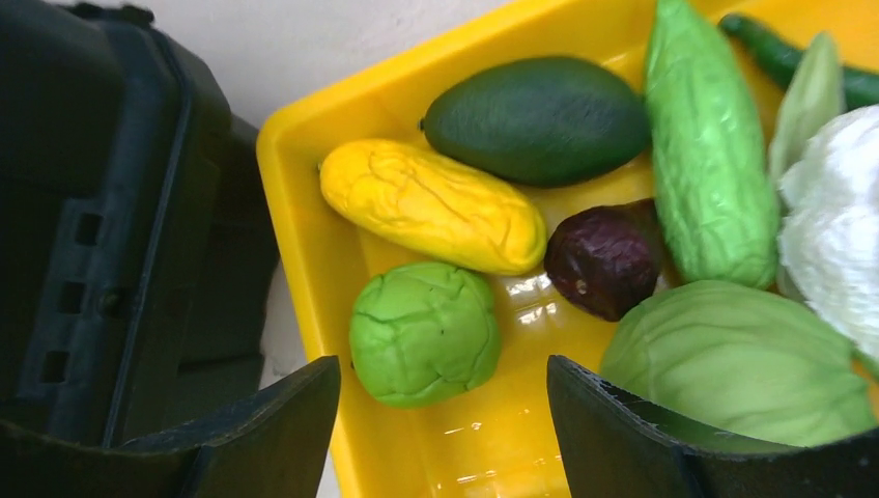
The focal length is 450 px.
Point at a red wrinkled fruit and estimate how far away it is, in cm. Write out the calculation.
Position in the image: (605, 248)
Opposite edges: (546, 273), (664, 255)
Size in pixels = sqrt((664 - 546)^2 + (273 - 255)^2) = 119 px
Physical size: about 5.0 cm
Depth = focal length * physical size / size in pixels = 450 * 5.0 / 119 = 18.9 cm
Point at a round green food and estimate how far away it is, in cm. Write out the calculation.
Position in the image: (425, 337)
Opposite edges: (350, 346), (495, 321)
Size in pixels = sqrt((495 - 350)^2 + (346 - 321)^2) = 147 px
Physical size: about 6.3 cm
Depth = focal length * physical size / size in pixels = 450 * 6.3 / 147 = 19.3 cm
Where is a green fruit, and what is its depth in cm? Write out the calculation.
Position in the image: (541, 119)
Opposite edges: (436, 149), (639, 98)
Size in pixels = sqrt((639 - 436)^2 + (149 - 98)^2) = 209 px
Physical size: about 9.1 cm
Depth = focal length * physical size / size in pixels = 450 * 9.1 / 209 = 19.6 cm
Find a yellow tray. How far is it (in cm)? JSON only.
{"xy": [471, 446], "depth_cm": 23.5}
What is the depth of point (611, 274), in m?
0.184
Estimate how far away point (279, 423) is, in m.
0.093
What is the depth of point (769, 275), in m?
0.179
